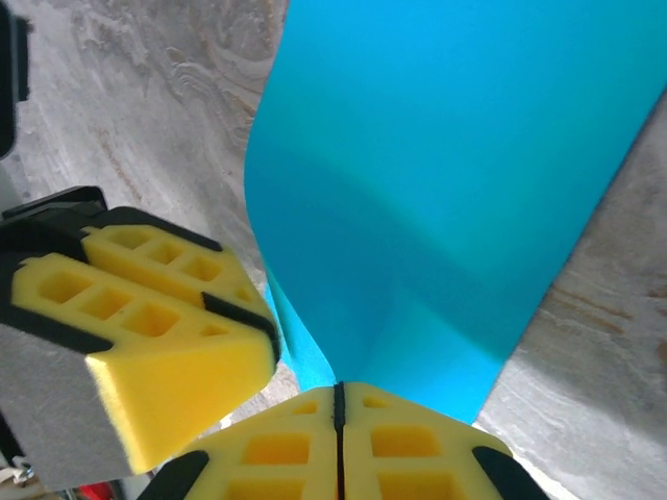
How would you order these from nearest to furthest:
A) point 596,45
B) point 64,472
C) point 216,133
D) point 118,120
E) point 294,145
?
1. point 596,45
2. point 64,472
3. point 294,145
4. point 216,133
5. point 118,120

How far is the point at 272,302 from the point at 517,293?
0.327 feet

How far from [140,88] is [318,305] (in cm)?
14.9

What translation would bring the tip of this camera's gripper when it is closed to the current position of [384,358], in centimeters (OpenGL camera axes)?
(1.4, 0.1, -3.4)

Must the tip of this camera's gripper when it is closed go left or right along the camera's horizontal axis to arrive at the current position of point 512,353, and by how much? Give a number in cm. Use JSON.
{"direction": "right", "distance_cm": 4.2}

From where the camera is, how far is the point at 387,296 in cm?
12.0

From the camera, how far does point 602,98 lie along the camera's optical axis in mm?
72

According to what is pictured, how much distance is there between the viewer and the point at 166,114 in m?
0.191

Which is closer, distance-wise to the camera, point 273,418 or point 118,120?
point 273,418

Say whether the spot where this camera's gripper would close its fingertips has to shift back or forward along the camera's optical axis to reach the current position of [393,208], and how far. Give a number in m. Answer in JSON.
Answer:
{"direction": "forward", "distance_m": 0.018}

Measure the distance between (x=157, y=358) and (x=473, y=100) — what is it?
0.290 feet

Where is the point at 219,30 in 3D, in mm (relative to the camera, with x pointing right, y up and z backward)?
(-41, 79, -144)

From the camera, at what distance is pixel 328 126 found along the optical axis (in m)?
0.120

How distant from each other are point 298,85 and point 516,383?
10.3 centimetres

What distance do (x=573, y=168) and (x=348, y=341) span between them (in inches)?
3.38

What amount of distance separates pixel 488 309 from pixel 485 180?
0.104 ft

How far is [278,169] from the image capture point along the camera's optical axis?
0.460 feet

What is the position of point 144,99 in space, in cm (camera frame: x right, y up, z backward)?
(-9.6, 7.6, -20.4)

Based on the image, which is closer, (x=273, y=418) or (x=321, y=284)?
(x=273, y=418)

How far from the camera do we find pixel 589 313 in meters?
0.084

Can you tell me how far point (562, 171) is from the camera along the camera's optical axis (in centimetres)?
8.0

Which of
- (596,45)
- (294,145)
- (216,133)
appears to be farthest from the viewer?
(216,133)

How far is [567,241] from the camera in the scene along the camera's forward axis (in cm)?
8.3

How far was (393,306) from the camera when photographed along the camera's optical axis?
4.72 inches

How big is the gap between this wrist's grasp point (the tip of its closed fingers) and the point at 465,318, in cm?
3.9

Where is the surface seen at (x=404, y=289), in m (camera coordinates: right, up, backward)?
(0.020, -0.011, -0.116)
